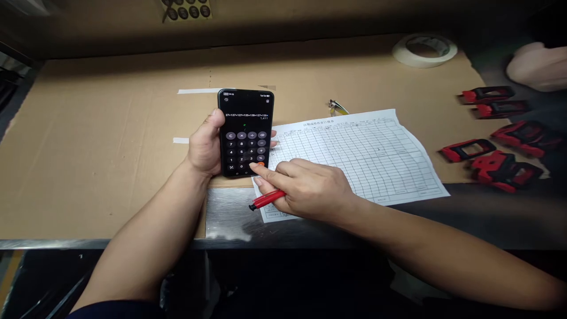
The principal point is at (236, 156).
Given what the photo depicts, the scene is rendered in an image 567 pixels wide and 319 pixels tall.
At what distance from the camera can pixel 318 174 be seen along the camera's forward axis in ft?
0.495

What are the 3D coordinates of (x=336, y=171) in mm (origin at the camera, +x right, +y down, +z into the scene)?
(114, 23, 160)

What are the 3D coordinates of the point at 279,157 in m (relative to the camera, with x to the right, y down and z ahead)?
(0.076, 0.002, 0.250)

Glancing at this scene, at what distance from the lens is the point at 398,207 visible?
0.225 m

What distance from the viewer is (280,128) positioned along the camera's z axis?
26.5 centimetres

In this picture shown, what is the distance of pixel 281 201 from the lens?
17.2 centimetres

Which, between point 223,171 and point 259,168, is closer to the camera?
point 259,168

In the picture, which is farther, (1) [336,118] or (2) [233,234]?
(1) [336,118]

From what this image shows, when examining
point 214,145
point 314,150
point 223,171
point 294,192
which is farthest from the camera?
point 314,150

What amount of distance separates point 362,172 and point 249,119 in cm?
21.7

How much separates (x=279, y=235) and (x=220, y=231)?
0.095m

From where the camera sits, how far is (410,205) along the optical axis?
0.223 m

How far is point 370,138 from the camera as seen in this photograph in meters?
0.248

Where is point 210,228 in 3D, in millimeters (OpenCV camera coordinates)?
(-43, 157, 230)

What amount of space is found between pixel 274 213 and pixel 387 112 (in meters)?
0.321

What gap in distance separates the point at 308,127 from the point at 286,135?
0.145ft

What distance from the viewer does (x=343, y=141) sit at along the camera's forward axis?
0.812ft

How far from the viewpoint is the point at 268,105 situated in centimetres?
19.5

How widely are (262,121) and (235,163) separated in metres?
0.092

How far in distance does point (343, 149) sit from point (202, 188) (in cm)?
24.9

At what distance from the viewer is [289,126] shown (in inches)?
10.33

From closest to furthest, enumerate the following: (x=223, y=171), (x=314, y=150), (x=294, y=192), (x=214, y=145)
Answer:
1. (x=294, y=192)
2. (x=214, y=145)
3. (x=223, y=171)
4. (x=314, y=150)

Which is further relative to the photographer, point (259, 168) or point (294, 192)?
point (259, 168)
